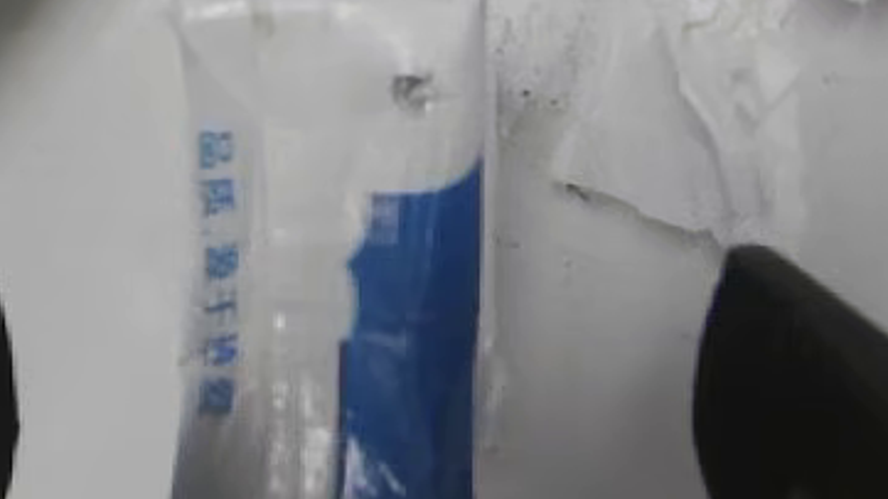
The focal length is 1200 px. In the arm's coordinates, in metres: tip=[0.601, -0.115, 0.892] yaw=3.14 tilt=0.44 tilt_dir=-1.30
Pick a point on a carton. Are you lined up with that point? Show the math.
Carton: pixel (330, 347)
Spot straight below the gripper: (367, 343)
Error right in the image ≈ -0.004 m
Error up in the image ≈ 0.000 m
Image right, in the arm's axes = (cos(yaw), sin(yaw)) = (cos(3.14), sin(3.14)) = (-1.000, 0.002)
Image up, in the arm's axes = (-sin(yaw), cos(yaw)) = (-0.002, -1.000)
Move = error right * image right + error up * image up = -0.004 * (-1.000, 0.002) + 0.000 * (-0.002, -1.000) = (0.004, 0.000) m
Target = tip + move = (0.601, -0.115) + (0.004, 0.000) = (0.605, -0.115) m
Distance to move = sqrt(0.004^2 + 0.000^2) = 0.004 m
Lined up (within 0.02 m)? 0.004 < 0.02, so yes
